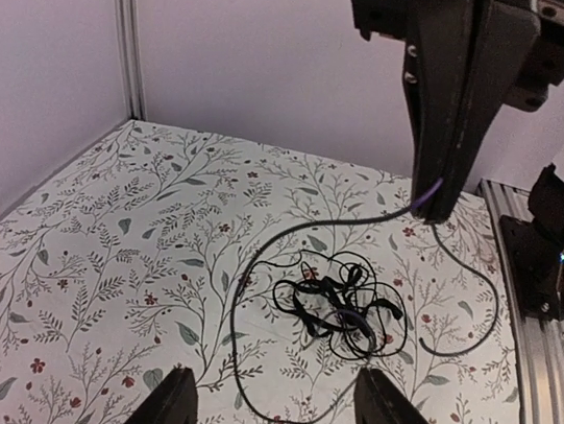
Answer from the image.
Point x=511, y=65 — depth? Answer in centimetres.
9.3 centimetres
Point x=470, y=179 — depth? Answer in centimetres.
61.2 centimetres
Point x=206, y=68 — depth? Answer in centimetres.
63.4 centimetres
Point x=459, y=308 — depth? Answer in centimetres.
37.2 centimetres
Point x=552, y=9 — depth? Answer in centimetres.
9.2 centimetres
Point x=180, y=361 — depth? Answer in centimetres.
30.3 centimetres
